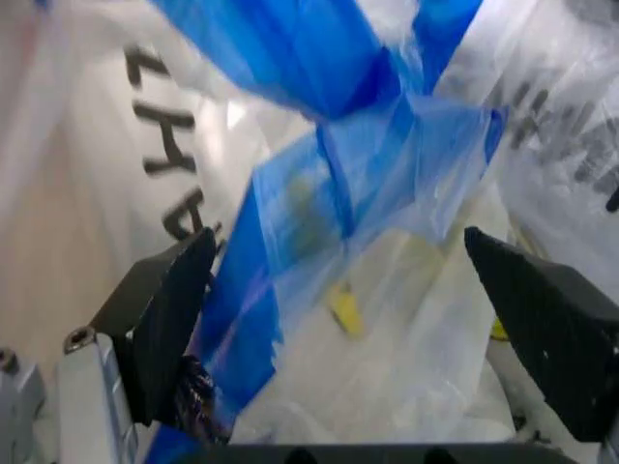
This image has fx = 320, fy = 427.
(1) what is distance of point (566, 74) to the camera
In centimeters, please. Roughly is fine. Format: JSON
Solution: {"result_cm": 18}
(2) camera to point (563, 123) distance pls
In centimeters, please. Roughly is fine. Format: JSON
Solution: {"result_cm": 18}
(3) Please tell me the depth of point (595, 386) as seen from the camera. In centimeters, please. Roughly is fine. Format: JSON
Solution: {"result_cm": 7}
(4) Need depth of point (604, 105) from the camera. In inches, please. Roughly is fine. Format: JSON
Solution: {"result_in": 7}
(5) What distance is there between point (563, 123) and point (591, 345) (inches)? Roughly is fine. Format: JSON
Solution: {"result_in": 6}
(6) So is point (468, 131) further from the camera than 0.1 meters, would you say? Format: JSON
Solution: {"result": true}
